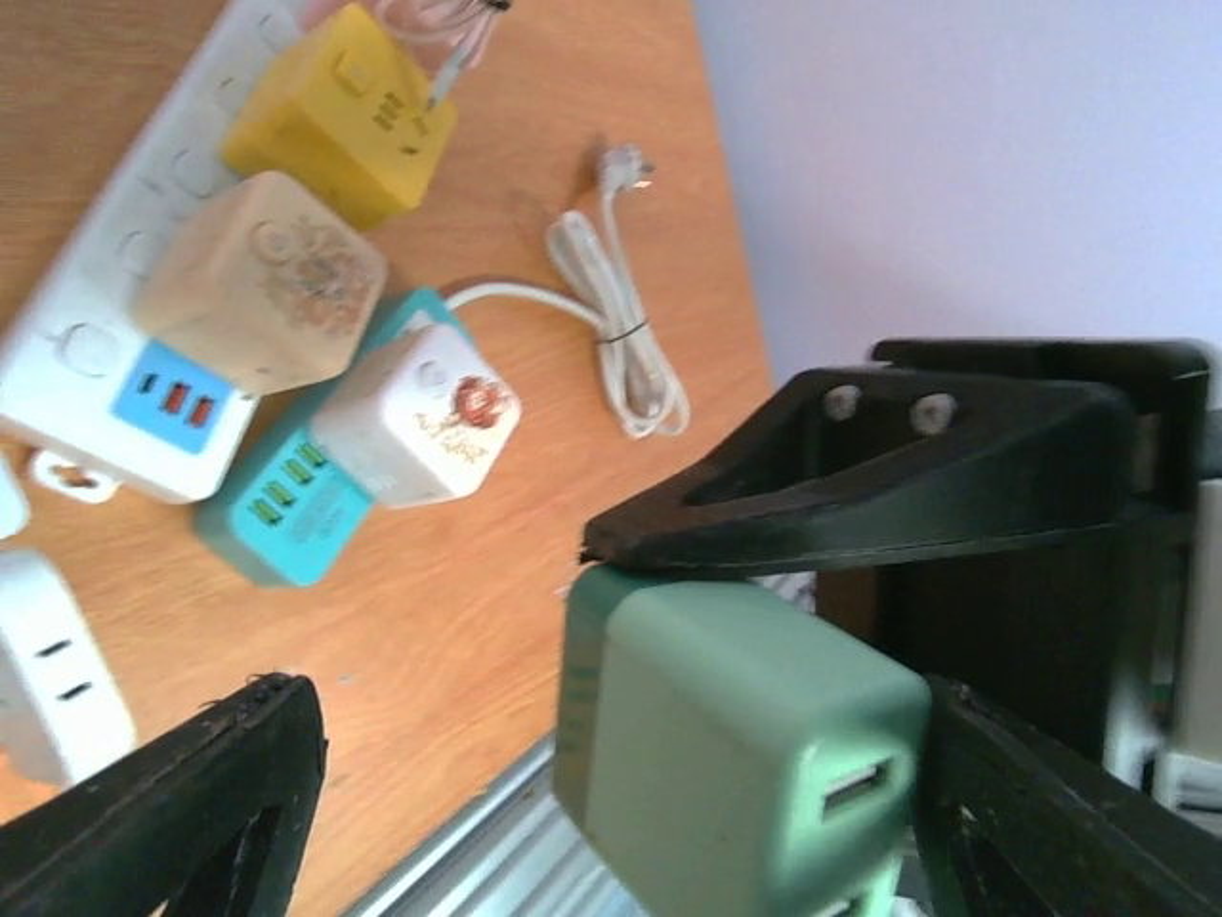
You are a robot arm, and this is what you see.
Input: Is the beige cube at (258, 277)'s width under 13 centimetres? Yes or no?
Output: yes
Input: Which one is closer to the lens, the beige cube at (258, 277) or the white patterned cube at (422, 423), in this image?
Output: The beige cube is in front.
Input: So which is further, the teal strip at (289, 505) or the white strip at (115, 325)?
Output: The teal strip, by depth.
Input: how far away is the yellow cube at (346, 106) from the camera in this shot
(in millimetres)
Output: I'd say 276 millimetres.
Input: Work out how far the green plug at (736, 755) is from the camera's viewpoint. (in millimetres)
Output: The camera is 77 millimetres from the green plug at (736, 755).
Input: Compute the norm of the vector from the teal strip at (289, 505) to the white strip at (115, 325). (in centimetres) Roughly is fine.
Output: It comes to 9 centimetres.
